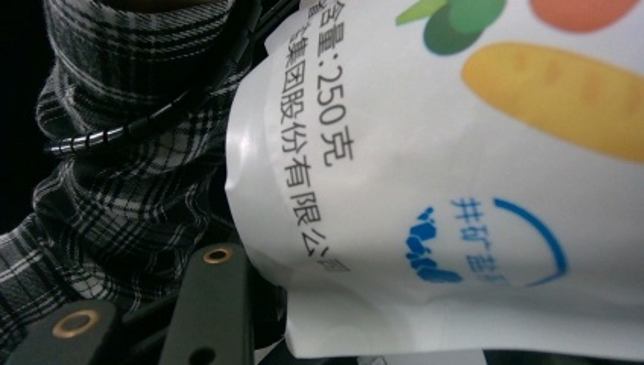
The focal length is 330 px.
Q: From where this photo was taken, how far away is the surface at (169,136)? Answer in meters. Return JSON.
A: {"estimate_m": 0.100}
Q: From where this photo was taken, how far away is the container at pixel (456,189)? Answer in meters. Return JSON.
A: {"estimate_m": 0.052}
Q: From where this photo was taken, how far away is the surface at (43,309)? Answer in meters. Return JSON.
A: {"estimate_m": 0.170}
Q: From where this photo was taken, how far away is the surface at (532,216)? Answer in meters. Return JSON.
A: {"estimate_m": 0.048}
Q: From where this photo was taken, how far away is the surface at (476,178)? Answer in meters. Return JSON.
A: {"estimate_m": 0.050}
Q: From where this photo was taken, how far away is the surface at (453,230)? Answer in meters. Return JSON.
A: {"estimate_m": 0.054}
Q: The surface at (82,218) and the surface at (199,119): which of them is farther from the lens? Return JSON.
A: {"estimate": "surface at (82,218)"}
Q: Quick check: how far is the surface at (532,216) from the container at pixel (456,189)? Answer in meters. Return JSON.
A: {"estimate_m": 0.011}
